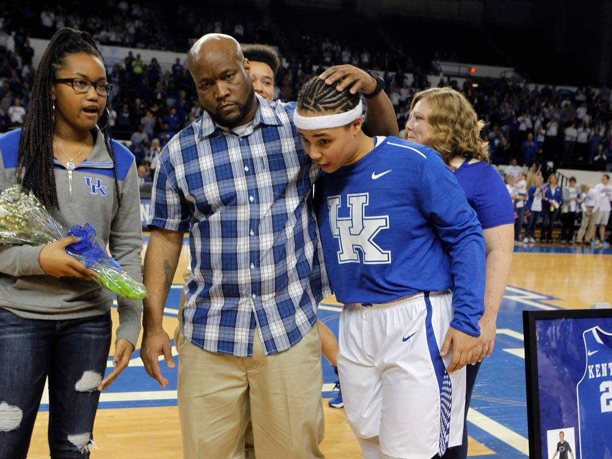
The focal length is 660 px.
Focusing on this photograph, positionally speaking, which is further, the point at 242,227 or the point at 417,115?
the point at 417,115

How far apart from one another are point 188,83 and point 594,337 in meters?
17.6

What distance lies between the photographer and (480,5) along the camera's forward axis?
29587 mm

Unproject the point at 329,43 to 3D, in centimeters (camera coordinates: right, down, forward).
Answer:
(89, -702, 2510)

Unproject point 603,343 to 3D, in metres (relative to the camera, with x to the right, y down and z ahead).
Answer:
(1.02, 0.39, 2.29)

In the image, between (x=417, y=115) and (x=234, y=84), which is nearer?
(x=234, y=84)

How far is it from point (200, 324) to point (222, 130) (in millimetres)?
611

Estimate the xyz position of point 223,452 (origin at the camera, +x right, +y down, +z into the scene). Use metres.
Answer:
(-0.26, 0.71, 2.12)

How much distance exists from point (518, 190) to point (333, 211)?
13379mm

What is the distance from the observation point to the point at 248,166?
6.73 ft

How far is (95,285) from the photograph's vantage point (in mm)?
2041

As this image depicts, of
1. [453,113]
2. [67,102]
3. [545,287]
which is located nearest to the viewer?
[67,102]

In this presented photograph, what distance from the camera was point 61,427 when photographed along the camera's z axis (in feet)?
6.58

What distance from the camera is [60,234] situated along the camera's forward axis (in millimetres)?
1960

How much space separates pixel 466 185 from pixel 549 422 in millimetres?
828

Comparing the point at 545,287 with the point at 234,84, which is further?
the point at 545,287

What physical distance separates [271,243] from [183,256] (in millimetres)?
7707

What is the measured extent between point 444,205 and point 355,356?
55 cm

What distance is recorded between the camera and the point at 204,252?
2073 mm

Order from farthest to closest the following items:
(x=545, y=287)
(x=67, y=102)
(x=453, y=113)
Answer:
1. (x=545, y=287)
2. (x=453, y=113)
3. (x=67, y=102)

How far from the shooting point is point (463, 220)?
1999mm

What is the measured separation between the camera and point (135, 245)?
2.17 metres

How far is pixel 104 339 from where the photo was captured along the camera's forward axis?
2071mm
